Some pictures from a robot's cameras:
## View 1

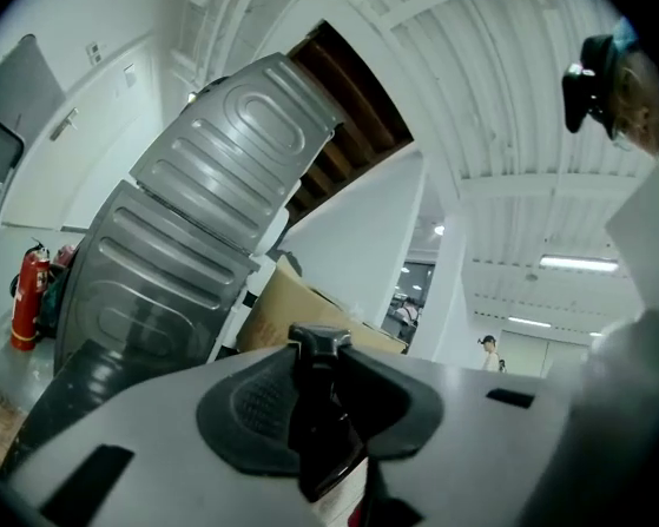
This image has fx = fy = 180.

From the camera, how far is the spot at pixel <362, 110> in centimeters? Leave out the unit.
123.2
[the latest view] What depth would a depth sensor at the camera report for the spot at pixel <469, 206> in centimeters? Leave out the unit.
186.7
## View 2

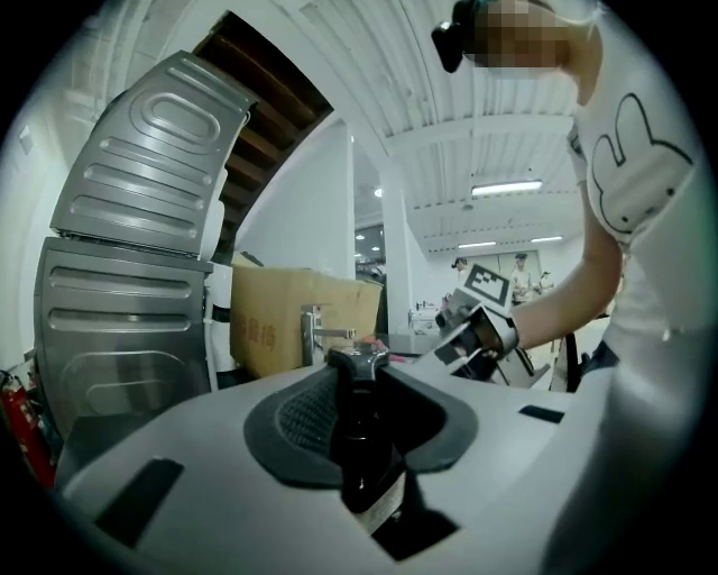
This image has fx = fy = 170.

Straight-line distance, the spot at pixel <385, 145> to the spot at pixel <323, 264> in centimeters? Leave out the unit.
152.8
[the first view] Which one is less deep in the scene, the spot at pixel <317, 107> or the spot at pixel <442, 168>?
spot at pixel <317, 107>
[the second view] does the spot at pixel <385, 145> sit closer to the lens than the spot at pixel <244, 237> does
Yes
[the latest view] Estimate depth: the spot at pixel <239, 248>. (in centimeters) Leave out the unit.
188.7
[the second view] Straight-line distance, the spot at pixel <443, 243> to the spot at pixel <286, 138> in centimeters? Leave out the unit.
440.3
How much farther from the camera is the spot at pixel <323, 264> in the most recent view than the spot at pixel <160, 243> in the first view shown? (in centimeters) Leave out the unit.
81.2
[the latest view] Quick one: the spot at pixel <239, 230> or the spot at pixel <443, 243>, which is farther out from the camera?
spot at pixel <443, 243>
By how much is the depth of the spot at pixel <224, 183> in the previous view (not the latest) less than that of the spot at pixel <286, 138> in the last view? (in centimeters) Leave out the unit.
77.9
